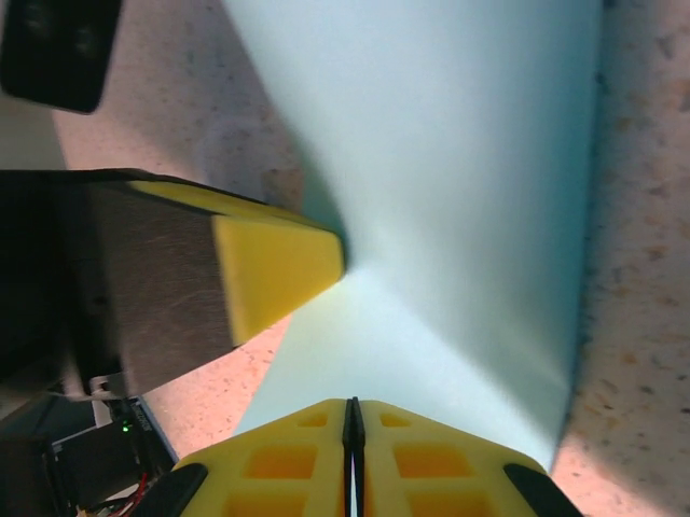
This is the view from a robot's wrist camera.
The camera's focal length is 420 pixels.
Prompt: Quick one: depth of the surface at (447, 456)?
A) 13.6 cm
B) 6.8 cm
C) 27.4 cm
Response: B

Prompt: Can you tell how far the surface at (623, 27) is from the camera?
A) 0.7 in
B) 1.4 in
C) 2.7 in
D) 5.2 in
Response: C

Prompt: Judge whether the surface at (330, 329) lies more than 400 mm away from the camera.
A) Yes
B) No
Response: B

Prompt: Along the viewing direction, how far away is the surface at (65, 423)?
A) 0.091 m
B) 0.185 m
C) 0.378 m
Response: C

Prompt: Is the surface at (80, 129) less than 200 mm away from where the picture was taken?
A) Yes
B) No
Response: B

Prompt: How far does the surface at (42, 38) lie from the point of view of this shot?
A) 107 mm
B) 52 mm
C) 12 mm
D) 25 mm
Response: A

